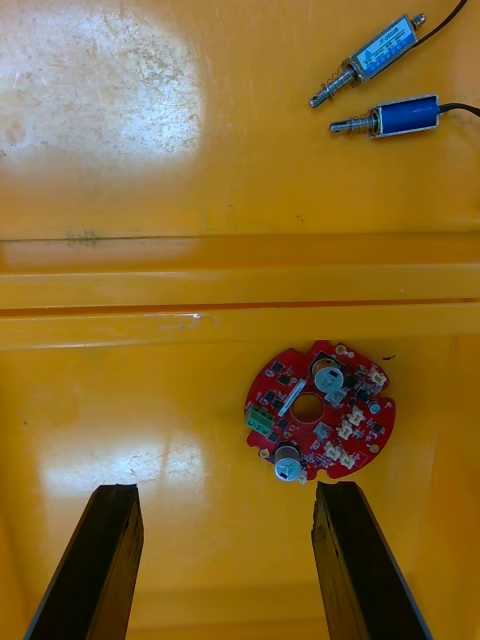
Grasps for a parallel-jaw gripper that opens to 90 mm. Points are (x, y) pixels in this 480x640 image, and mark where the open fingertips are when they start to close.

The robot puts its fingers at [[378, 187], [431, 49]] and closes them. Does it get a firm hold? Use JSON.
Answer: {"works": true}

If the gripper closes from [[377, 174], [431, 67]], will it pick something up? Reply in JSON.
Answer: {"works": true}

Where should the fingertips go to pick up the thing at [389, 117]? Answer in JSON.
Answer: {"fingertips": [[305, 152], [454, 92]]}

